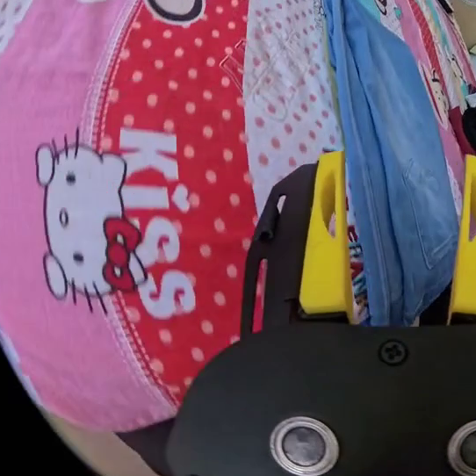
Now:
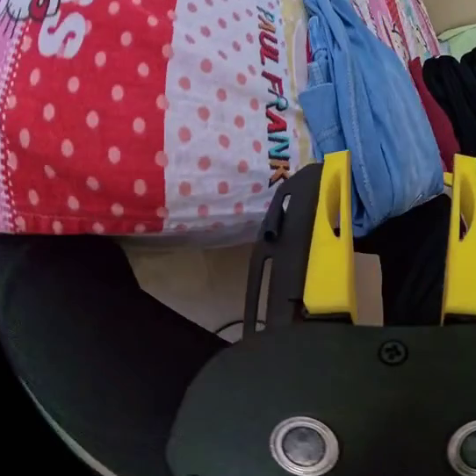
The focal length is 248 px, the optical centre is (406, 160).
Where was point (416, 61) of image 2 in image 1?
[457, 110]
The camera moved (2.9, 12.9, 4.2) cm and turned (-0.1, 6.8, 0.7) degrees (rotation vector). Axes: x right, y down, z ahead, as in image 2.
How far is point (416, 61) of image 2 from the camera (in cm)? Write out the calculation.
In image 1: (457, 110)
Lens distortion: too large to triangulate
Depth ≈ 65.3 cm
